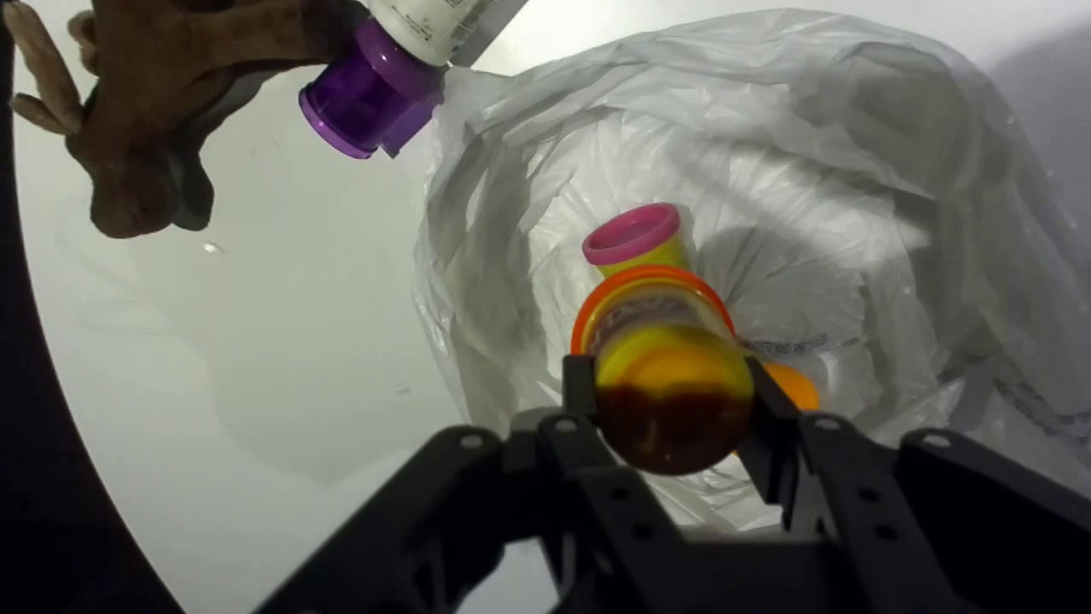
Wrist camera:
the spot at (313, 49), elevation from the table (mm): 37
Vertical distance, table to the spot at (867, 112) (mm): 35
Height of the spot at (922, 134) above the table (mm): 36
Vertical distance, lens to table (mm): 333
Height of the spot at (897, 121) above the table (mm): 34
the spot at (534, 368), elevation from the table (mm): 17
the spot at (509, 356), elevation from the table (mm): 24
